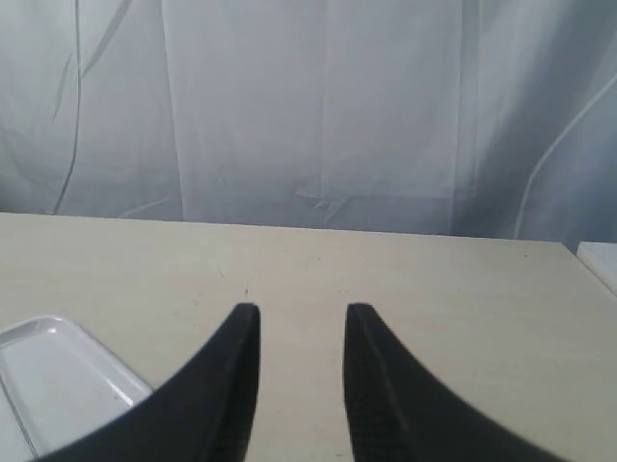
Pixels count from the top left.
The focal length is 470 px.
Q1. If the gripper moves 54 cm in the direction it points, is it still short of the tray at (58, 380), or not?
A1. Nope.

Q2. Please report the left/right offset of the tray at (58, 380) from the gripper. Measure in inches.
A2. Left by 8.3 in.

